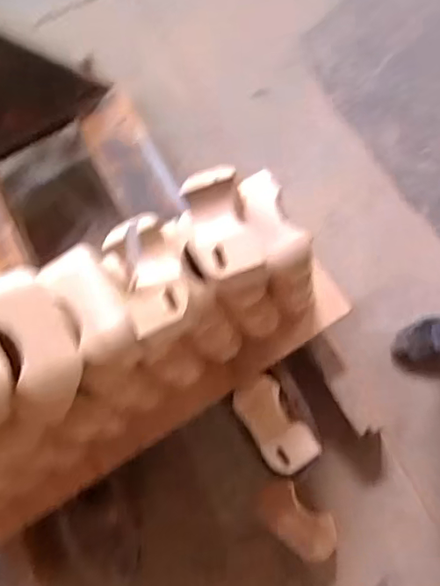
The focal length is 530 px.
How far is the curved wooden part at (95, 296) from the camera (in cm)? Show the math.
Endpoints: (70, 248), (132, 361)
Real size ≈ 19.2 cm
Size in the image = √((132 - 70)² + (361 - 248)²) = 129 px
Depth = focal length × real size / size in the image = 530 × 19.2 / 129 = 78.9 cm
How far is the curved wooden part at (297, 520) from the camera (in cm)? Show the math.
Endpoints: (260, 490), (334, 552)
Real size ≈ 20.6 cm
Size in the image = √((334 - 260)² + (552 - 490)²) = 97 px
Depth = focal length × real size / size in the image = 530 × 20.6 / 97 = 112.6 cm
